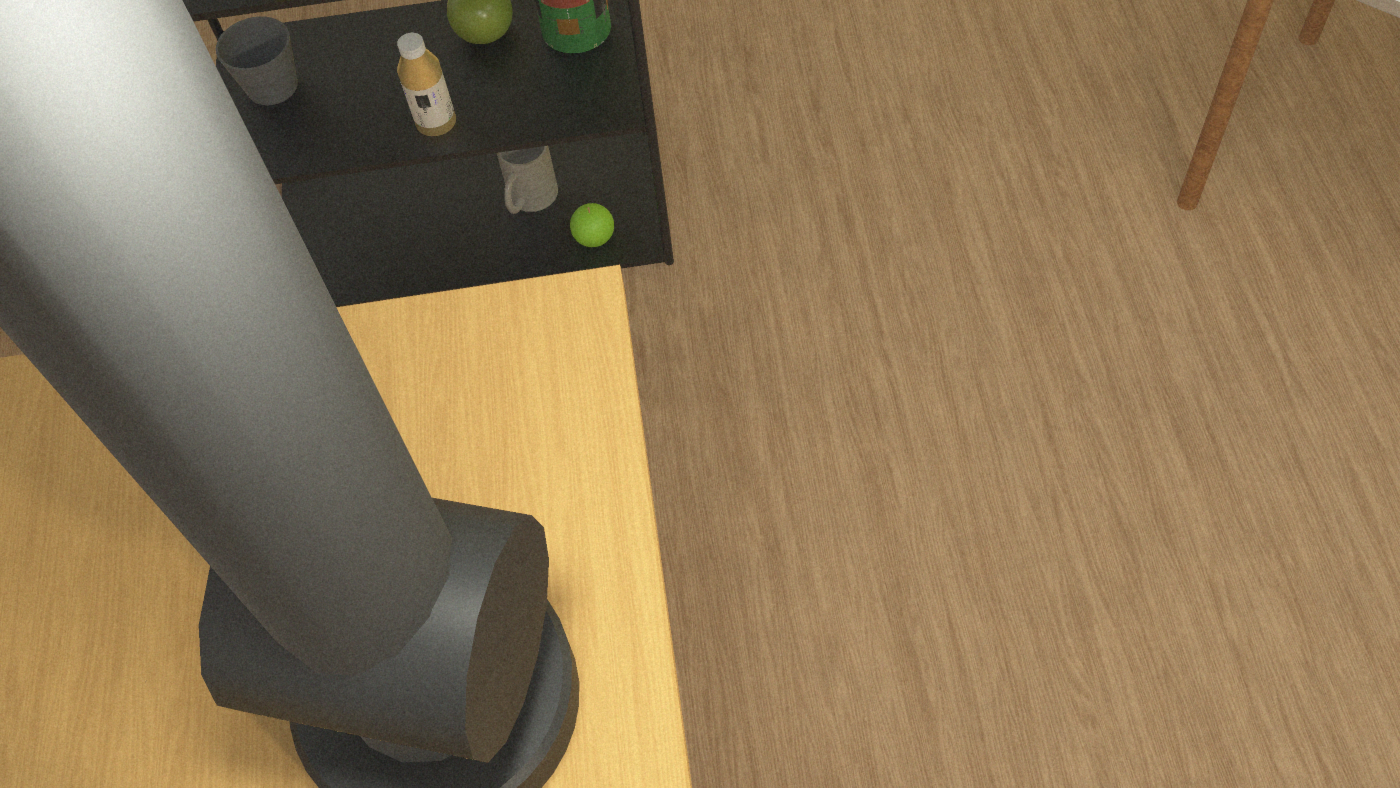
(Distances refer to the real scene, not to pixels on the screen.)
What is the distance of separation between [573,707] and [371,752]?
100 millimetres

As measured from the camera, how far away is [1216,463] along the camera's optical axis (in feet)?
5.65

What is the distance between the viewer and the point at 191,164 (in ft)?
1.11

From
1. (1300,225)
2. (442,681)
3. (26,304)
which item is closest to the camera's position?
(26,304)

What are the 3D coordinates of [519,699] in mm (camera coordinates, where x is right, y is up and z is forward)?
(-83, -140, 641)

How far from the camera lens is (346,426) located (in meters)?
0.45

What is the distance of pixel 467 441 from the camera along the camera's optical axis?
2.636 ft

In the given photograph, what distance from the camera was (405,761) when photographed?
2.197 feet

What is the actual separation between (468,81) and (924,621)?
2.869ft

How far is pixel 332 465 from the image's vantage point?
451 mm

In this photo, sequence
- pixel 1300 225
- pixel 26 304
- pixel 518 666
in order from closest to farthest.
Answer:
pixel 26 304
pixel 518 666
pixel 1300 225

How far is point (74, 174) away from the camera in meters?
0.31

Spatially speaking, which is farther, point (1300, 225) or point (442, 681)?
point (1300, 225)

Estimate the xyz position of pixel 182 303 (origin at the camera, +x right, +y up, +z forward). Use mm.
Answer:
(-133, 23, 360)

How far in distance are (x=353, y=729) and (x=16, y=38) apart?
0.37 m

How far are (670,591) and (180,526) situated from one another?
4.041 feet

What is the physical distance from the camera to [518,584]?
2.001ft

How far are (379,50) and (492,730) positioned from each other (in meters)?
1.38

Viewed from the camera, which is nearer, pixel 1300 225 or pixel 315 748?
pixel 315 748

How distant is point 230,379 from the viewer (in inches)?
15.38

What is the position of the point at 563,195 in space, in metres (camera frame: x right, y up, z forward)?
(-0.196, 0.285, 2.003)

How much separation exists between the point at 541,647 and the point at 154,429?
330 millimetres
